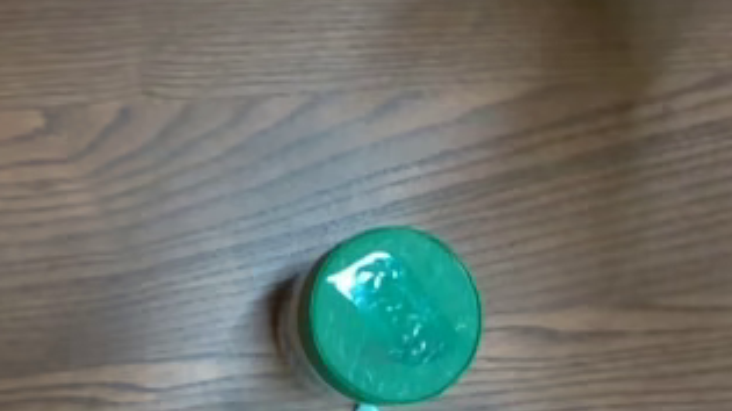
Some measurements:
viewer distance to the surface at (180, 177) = 35.2 centimetres
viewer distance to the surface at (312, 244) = 36.0 centimetres
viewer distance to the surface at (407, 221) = 37.4 centimetres
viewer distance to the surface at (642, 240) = 40.3 centimetres
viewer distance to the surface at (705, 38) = 44.0 centimetres
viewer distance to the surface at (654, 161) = 41.5 centimetres
